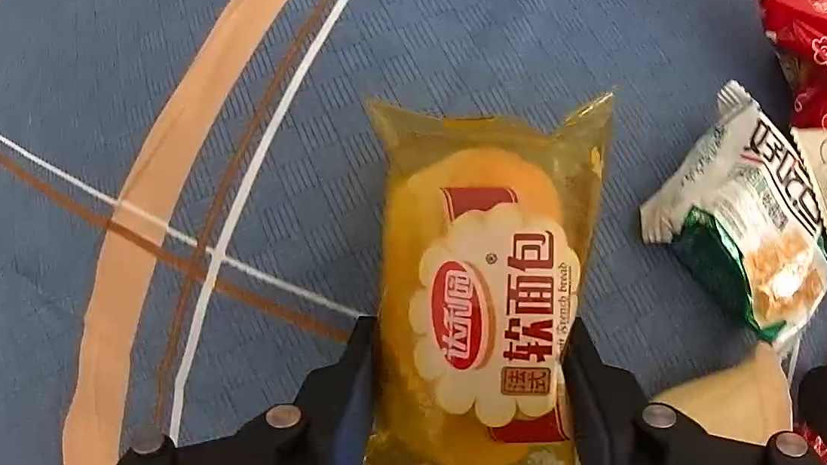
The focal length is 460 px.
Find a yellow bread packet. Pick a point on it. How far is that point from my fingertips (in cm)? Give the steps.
Where the fingertips would meet: at (464, 331), depth: about 13.1 cm
Yellow bread packet: at (490, 205), depth: about 9.2 cm
Forward = object depth - fingertip depth = 9.2 - 13.1 = -3.9 cm
Right of the fingertips: about 0.5 cm
Down from the fingertips: about -3.6 cm
Total distance = sqrt(forward^2 + right^2 + down^2) = sqrt((-3.9)^2 + 0.5^2 + (-3.6)^2) = 5.3 cm
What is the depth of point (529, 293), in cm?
8.8
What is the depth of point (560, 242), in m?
0.091
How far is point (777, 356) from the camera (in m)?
0.114
